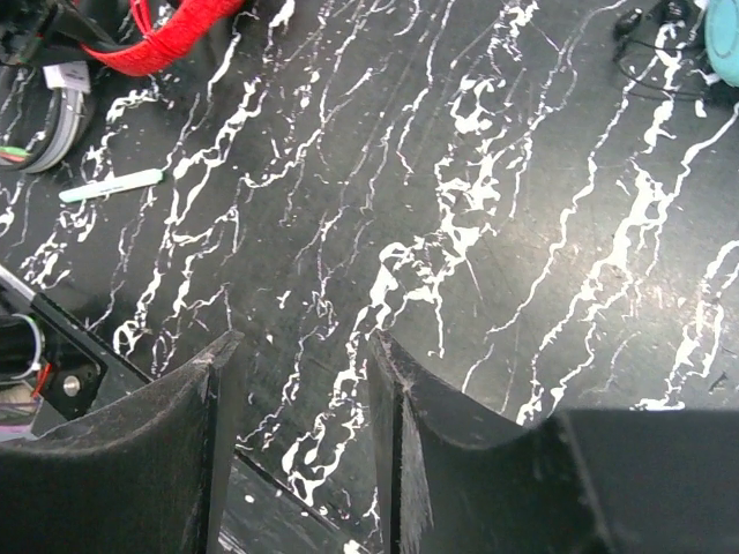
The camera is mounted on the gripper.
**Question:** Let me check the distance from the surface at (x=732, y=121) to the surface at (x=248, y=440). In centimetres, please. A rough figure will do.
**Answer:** About 41 cm.

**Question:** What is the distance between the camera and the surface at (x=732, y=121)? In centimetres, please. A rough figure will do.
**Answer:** About 32 cm.

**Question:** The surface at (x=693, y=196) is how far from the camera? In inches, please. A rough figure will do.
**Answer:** About 13 in.

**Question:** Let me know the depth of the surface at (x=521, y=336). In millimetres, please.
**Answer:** About 352 mm.

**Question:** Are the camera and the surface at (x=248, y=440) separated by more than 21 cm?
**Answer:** Yes.

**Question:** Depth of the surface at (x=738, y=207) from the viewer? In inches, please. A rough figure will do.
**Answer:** About 13 in.

